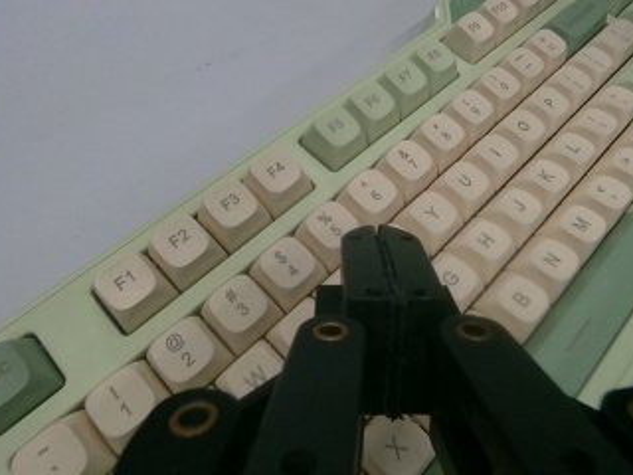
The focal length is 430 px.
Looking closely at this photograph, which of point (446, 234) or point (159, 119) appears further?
point (159, 119)

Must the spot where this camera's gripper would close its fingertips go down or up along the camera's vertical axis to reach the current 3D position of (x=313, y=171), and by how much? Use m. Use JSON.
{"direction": "up", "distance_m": 0.031}

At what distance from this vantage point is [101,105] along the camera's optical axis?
216 millimetres

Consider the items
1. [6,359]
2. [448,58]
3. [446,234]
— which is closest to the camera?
[6,359]

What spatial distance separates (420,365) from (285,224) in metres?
0.078

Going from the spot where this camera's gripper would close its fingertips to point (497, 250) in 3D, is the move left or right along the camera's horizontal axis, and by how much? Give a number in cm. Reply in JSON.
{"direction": "right", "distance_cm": 4.4}

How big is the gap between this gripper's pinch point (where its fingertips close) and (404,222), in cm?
3.4

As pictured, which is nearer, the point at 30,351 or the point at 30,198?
the point at 30,351

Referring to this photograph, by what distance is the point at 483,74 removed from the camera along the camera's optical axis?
17.8cm

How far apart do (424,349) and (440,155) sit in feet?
0.319

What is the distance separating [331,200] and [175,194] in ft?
0.248

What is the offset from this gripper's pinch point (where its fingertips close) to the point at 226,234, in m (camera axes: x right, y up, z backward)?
(-0.041, 0.008, -0.021)

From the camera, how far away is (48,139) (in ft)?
0.673

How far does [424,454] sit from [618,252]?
0.092 meters

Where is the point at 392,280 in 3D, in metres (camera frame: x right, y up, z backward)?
(0.014, -0.008, -0.081)

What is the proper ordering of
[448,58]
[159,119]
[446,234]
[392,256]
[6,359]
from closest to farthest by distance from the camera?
[392,256] < [6,359] < [446,234] < [448,58] < [159,119]

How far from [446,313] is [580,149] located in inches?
4.77

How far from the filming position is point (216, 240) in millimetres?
137

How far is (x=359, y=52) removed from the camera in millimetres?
234

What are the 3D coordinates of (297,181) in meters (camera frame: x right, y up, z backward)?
(-0.006, 0.019, -0.144)

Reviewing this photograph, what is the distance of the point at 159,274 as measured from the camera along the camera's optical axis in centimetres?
12.7

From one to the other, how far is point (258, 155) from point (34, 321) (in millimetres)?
84

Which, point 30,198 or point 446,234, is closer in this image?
point 446,234

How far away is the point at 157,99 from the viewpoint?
0.218m

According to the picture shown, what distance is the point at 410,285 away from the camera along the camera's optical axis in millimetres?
77

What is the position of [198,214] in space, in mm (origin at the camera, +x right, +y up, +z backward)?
(-37, 7, -136)

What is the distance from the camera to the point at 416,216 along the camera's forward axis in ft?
0.460
